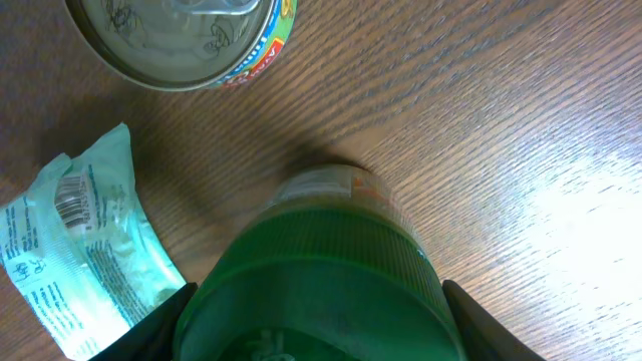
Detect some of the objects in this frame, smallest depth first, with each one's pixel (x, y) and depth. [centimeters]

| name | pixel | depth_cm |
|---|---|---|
| metal tin can | [150, 45] | 11.1 |
| light blue plastic packet | [80, 247] | 13.0 |

